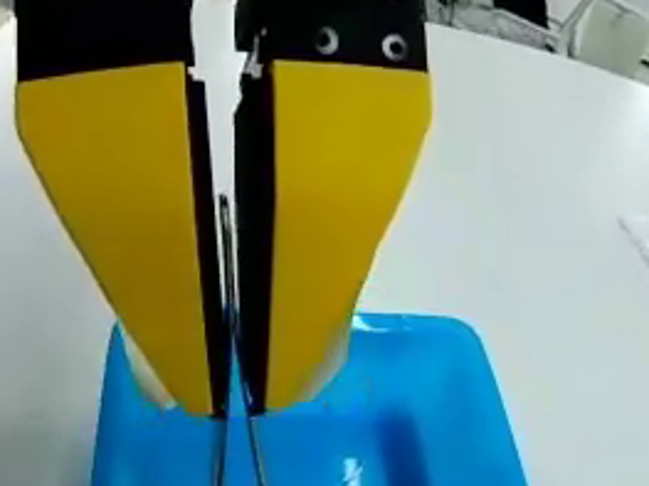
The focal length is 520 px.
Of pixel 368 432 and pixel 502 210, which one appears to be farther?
pixel 502 210

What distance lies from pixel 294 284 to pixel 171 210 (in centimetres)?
1.8

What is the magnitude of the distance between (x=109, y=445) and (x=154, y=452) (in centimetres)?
4.7

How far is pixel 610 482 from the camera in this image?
0.193 m

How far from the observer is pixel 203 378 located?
63 mm

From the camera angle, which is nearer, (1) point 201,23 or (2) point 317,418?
(2) point 317,418

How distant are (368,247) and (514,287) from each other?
24.1 centimetres

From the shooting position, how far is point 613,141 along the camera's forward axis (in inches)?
19.98

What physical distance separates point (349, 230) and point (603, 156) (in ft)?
1.626

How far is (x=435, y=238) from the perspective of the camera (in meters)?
0.301

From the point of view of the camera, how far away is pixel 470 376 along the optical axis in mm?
166

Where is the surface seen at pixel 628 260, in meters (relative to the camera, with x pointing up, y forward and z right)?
(-0.007, 0.332, 0.221)

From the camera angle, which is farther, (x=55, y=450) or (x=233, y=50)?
(x=233, y=50)

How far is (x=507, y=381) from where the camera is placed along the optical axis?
229 mm

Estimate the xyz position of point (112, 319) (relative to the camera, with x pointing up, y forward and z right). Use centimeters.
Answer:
(-3.3, 21.3, -9.2)

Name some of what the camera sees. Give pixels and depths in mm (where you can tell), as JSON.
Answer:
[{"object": "blue container", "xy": [445, 435], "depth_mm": 171}, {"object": "tweezers", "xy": [257, 465]}]

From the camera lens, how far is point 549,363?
9.51 inches

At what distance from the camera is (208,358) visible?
0.208ft
